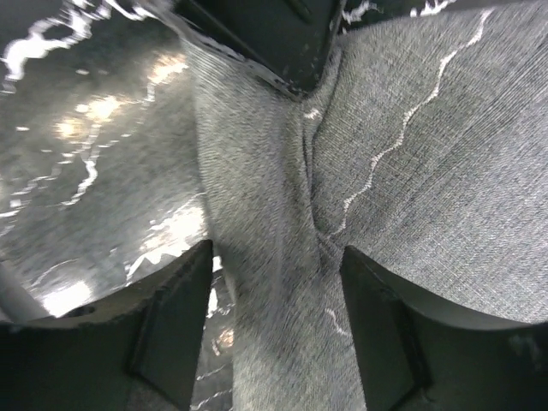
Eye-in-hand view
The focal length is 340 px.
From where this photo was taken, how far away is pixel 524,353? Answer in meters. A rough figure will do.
approx. 0.04 m
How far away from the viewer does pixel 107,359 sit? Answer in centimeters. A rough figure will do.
approx. 6 cm
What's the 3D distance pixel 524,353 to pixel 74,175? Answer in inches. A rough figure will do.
approx. 7 in
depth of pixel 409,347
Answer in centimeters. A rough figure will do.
approx. 7 cm
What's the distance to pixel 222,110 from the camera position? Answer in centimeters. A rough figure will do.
approx. 14 cm
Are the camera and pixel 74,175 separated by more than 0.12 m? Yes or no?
yes
